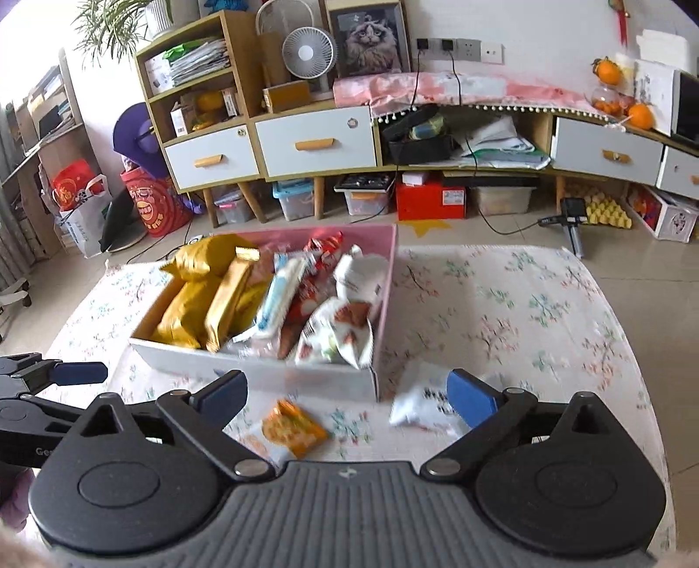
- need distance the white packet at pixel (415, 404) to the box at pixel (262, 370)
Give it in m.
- Close to 0.119 m.
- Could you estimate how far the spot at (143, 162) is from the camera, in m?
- Approximately 1.027 m.
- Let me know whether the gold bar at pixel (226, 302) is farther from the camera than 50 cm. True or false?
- false
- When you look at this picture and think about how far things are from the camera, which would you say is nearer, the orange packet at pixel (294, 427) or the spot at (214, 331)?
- Closer: the orange packet at pixel (294, 427)
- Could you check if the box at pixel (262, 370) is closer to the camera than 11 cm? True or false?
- false
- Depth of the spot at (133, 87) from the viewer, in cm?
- It's 101.2 cm away.
